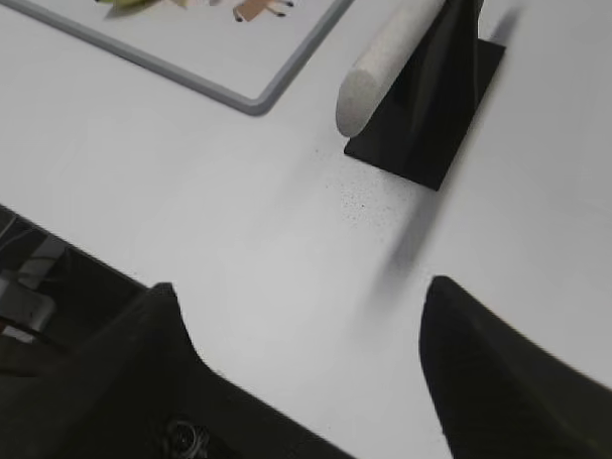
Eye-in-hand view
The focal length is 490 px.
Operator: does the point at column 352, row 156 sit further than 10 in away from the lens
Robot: yes
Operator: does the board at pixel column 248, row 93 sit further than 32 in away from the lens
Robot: no
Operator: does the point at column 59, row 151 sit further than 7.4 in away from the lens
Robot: yes
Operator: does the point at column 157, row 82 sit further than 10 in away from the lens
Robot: yes
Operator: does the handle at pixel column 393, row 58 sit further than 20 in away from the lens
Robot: no
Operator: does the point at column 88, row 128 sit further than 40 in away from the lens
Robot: no
